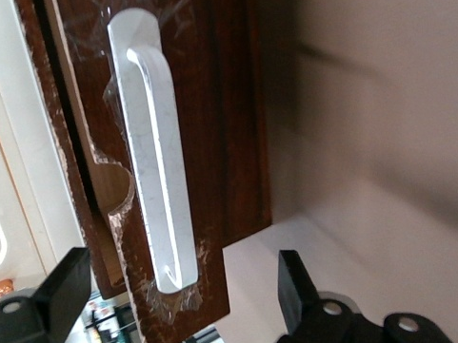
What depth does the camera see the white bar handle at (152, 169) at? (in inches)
around 9.4 in
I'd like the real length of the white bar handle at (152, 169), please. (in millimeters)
around 185 mm
